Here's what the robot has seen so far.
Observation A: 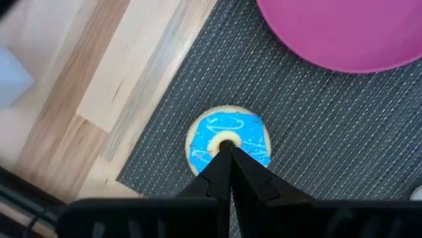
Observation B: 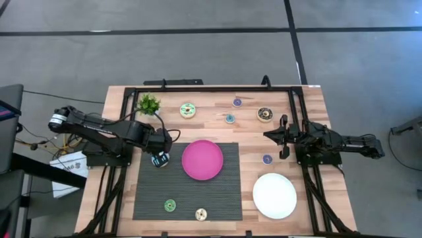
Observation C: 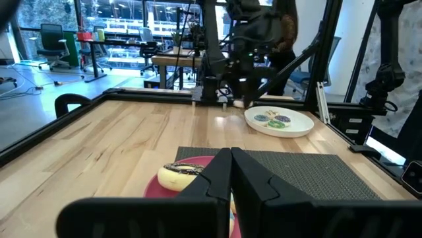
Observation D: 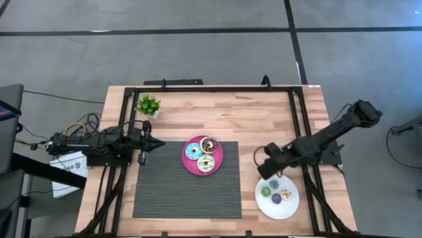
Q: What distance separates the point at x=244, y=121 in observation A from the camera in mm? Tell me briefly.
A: 195 mm from the camera.
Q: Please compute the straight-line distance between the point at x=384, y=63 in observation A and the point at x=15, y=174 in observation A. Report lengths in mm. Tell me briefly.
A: Around 402 mm.
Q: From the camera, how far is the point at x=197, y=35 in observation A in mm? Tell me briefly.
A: 210 mm.
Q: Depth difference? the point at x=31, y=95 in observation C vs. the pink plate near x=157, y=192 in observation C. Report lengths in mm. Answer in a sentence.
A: I'd say 3073 mm.
